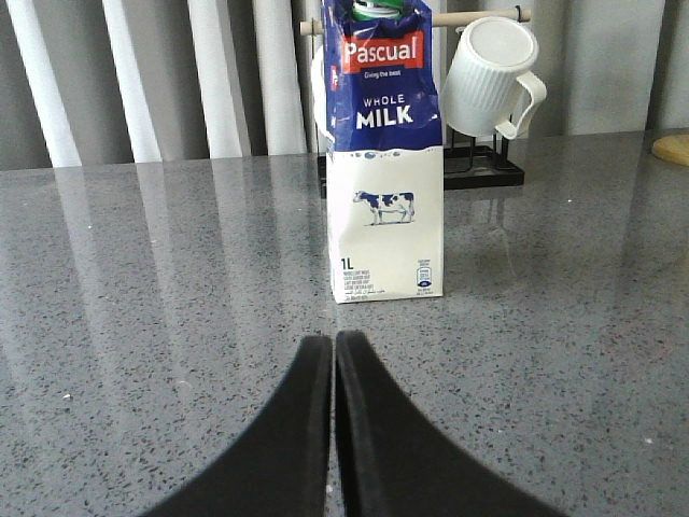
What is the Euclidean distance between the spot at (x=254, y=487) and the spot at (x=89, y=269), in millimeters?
About 424 mm.
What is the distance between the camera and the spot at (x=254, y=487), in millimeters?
About 64 mm.
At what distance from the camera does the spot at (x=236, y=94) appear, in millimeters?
About 720 mm.
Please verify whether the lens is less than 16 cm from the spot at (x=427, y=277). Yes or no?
No.
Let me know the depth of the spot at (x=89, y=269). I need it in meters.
About 0.438 m.
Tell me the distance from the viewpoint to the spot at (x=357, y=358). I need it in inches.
About 3.8 in.
